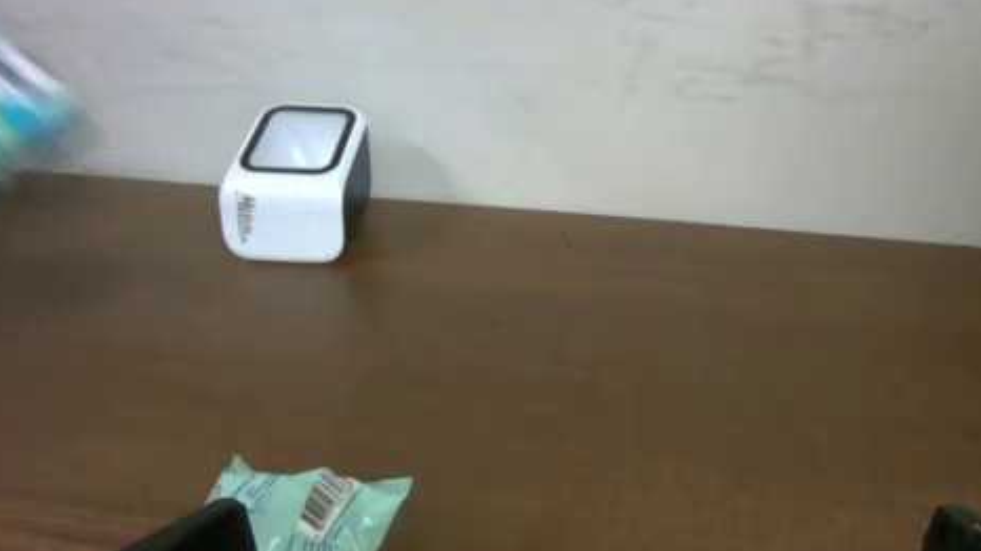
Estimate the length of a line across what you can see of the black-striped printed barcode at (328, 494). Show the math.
Actual span ≈ 2.1 cm
Edges: (309, 525), (339, 477)
Span in the image = √((339 - 309)² + (525 - 477)²) = 57 px
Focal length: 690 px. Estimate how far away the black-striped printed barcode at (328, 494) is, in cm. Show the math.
Depth = focal length · actual span / span in the image = 690 · 2.1 / 57 = 25.4 cm
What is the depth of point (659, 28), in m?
0.555
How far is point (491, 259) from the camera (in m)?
0.549
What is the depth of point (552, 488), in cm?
33.6
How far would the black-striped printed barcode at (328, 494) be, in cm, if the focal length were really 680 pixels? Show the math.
Depth = focal length · actual span / span in the image = 680 · 2.1 / 57 = 25.1 cm
